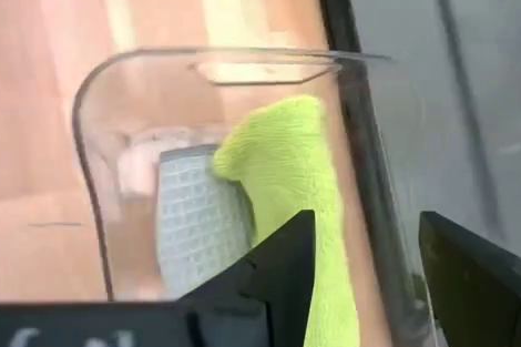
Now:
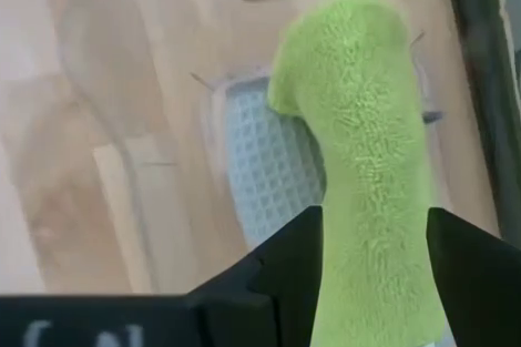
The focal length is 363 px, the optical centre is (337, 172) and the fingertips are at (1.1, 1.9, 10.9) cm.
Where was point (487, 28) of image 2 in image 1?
[367, 131]
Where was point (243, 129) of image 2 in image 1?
[181, 190]
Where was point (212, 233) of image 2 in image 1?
[131, 294]
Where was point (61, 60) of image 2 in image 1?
out of view
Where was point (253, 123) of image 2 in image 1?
[192, 185]
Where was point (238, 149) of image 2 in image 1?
[175, 207]
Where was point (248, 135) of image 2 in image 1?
[187, 196]
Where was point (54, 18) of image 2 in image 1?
out of view
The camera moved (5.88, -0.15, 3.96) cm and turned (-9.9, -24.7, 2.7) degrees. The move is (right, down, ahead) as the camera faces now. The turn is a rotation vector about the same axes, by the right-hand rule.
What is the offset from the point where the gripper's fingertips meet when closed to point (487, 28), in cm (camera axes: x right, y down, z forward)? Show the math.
Same point in image 1: (367, 131)
Lens distortion: small
Corrected for the turn = (367, 131) rotated by (9.9, 24.7, -2.7) degrees = (543, 48)
Disparity in x = 543 - 487 = 56 px
Pixels from centre = 543 - 337 = 206 px
Depth = (focal length * move right - pixels from centre * move ahead) / disparity = (363 * 5.88 - 206 * 3.96) / 56 = (2134.44 - 815.76) / 56 = 1318.68 / 56 = 23.5 cm
Right of the camera: about 9.8 cm
Down from the camera: about -9.4 cm
From the fingertips = (right, down, depth) - fingertips = (9.8, -9.4, 23.5) - (1.1, 1.9, 10.9) = (8.7, -11.3, 12.6) cm
If I closed now, would that point be between the fingertips? no
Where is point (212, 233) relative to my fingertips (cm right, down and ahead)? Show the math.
Same point in image 1: (131, 294)
Lens distortion: small
Corrected for the turn = (131, 294) rotated by (9.9, 24.7, -2.7) degrees = (314, 221)
Disparity in x = 314 - 212 = 102 px
Pixels from centre = 314 - 337 = -23 px
Depth = (focal length * move right - pixels from centre * move ahead) / disparity = (363 * 5.88 - (-23) * 3.96) / 102 = (2134.44 - (-91.08)) / 102 = 2225.52 / 102 = 21.8 cm
Right of the camera = (x - centre x) * depth / focal length = (212 - 337) * 21.8 / 363 = -7.5 cm
Down from the camera = (y - centre y) * depth / focal length = (233 - 172) * 21.8 / 363 = 3.7 cm
From the fingertips = (right, down, depth) - fingertips = (-7.5, 3.7, 21.8) - (1.1, 1.9, 10.9) = (-8.6, 1.8, 10.9) cm
If I closed now, would that point be between the fingertips? no
